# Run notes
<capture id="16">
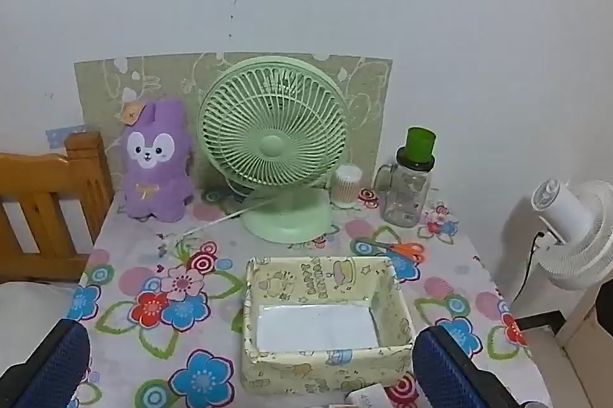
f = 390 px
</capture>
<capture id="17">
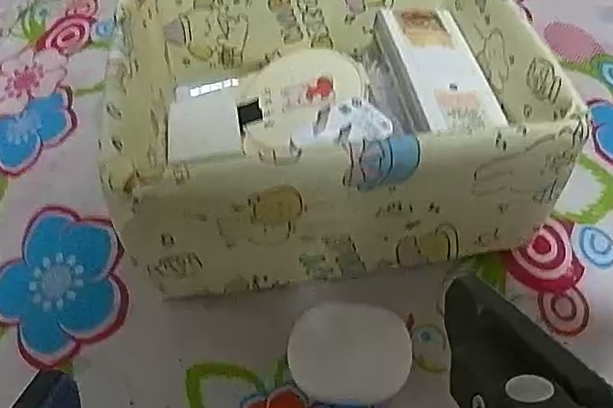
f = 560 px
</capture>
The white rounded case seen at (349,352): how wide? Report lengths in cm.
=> about 5.6 cm
